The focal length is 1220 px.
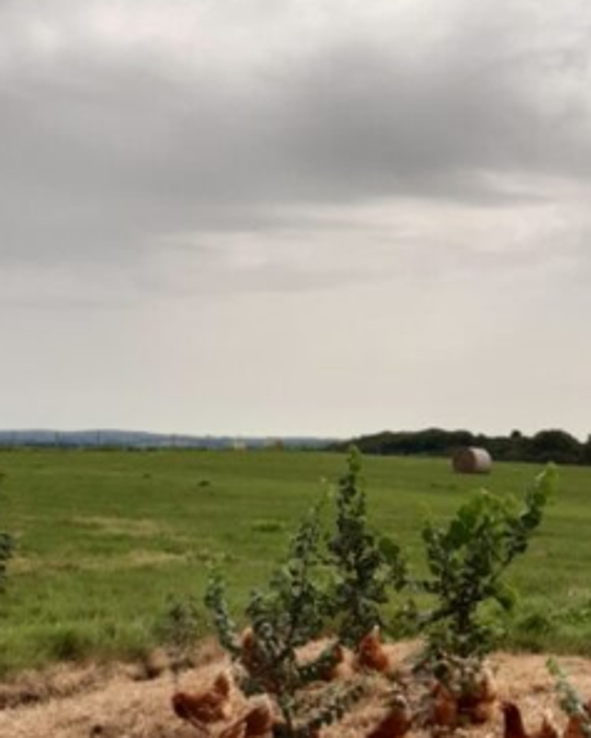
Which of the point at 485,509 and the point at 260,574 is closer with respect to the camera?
the point at 485,509

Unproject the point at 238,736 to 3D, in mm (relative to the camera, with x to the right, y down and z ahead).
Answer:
(-373, 2421, 7960)

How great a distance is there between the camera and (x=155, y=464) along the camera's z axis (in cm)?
5252

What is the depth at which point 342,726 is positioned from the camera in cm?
931

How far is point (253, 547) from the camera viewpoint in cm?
2160

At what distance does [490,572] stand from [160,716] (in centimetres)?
302

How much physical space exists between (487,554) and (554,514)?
25510 millimetres

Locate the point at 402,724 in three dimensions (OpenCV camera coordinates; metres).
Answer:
(0.74, 2.45, 8.26)

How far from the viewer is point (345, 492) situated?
32.7ft

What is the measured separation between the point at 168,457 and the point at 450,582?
53991mm

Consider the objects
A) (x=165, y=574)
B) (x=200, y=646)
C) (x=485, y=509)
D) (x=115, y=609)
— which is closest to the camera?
(x=485, y=509)

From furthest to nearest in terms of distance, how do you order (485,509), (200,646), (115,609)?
(115,609)
(200,646)
(485,509)

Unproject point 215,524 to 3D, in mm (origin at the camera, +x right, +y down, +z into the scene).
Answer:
(-1675, 3337, 25906)

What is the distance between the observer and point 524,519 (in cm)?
790

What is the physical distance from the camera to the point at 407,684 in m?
8.40

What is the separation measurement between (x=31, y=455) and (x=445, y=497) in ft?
91.3

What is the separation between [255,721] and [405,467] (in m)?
45.7

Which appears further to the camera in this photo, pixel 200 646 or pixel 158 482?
pixel 158 482

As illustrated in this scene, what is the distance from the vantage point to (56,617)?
13.4 m

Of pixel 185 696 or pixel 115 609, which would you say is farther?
pixel 115 609

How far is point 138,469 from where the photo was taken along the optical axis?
4764 centimetres

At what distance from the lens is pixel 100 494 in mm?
33647

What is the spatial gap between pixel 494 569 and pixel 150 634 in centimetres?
511
